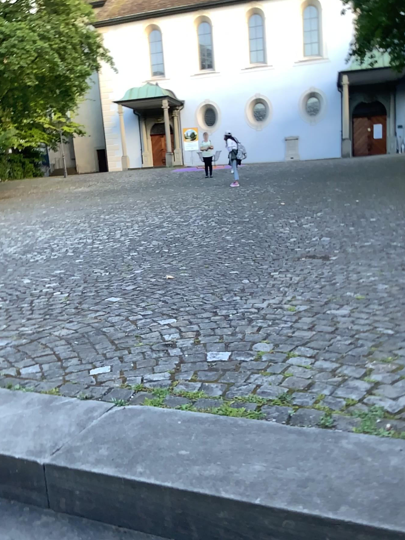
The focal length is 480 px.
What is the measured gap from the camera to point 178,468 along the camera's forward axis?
3.96 ft

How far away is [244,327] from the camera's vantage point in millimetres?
2382

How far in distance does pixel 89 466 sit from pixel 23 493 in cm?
24

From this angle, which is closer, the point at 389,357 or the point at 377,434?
the point at 377,434

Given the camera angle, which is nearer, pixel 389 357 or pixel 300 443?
pixel 300 443

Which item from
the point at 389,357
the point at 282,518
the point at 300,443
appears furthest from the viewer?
the point at 389,357

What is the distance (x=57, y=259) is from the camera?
4.88m

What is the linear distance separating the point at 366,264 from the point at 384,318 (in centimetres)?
144

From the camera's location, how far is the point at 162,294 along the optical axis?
10.7 feet

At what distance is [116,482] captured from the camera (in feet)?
3.94

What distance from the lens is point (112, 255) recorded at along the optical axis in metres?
4.91

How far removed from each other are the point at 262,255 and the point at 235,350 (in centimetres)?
244

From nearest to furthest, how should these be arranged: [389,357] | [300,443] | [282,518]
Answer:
[282,518]
[300,443]
[389,357]

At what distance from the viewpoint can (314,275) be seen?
3.47 metres

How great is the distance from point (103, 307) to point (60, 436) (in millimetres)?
1625

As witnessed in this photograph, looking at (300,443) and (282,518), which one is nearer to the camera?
(282,518)

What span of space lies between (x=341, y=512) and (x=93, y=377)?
1126 millimetres

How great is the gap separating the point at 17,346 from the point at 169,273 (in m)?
1.70

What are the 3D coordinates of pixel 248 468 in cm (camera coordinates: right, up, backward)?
(11, -48, -118)

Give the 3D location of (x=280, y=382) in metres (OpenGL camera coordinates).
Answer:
(0.27, -0.39, -1.68)

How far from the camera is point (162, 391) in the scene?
170 centimetres

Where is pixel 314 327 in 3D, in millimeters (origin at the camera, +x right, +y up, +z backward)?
(529, -274, -2284)

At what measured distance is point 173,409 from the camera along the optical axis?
1545mm
